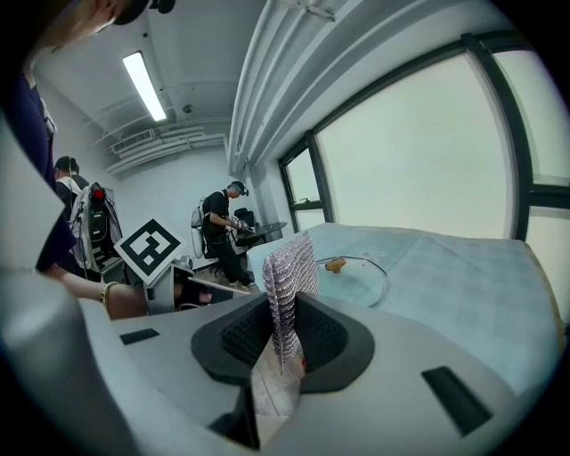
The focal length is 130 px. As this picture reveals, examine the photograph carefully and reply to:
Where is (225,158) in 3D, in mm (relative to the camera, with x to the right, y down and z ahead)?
(-1363, -1600, 2875)

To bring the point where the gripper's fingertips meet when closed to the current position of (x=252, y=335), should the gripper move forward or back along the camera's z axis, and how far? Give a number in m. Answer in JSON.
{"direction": "back", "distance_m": 0.030}

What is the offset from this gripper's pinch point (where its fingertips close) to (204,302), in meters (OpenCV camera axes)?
(-0.082, 0.033, 0.021)

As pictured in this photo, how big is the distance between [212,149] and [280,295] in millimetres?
3620

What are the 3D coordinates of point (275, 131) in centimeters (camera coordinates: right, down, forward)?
(-9.7, -125.1, 156.2)

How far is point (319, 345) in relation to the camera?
72 millimetres

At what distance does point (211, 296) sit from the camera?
0.440ft

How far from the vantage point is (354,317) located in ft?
0.202

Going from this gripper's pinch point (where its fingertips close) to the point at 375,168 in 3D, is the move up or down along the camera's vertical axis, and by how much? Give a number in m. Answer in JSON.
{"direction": "up", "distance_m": 0.539}

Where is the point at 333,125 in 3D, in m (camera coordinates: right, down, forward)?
(0.526, -1.051, 1.158)

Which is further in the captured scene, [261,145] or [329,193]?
[261,145]

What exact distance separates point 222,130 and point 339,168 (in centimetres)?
275.1

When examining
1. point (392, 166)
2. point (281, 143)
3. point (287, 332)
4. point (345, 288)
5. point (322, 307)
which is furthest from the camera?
point (281, 143)

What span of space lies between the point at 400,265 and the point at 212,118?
12.177 ft

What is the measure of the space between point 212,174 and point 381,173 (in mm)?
3181

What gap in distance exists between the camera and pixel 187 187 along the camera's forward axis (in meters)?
2.596

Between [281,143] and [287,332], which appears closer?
[287,332]

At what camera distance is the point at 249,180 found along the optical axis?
2.812 meters

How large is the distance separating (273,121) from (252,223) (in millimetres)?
2221

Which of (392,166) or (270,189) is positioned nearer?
(392,166)

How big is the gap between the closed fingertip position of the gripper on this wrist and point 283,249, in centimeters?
3.4

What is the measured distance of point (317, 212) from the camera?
6.141 ft

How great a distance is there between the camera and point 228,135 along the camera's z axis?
2.567 meters

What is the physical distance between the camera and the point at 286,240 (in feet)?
3.376

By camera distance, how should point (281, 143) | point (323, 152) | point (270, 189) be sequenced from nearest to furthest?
point (323, 152) → point (281, 143) → point (270, 189)

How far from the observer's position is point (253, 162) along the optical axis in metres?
2.691

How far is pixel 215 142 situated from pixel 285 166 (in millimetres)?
1766
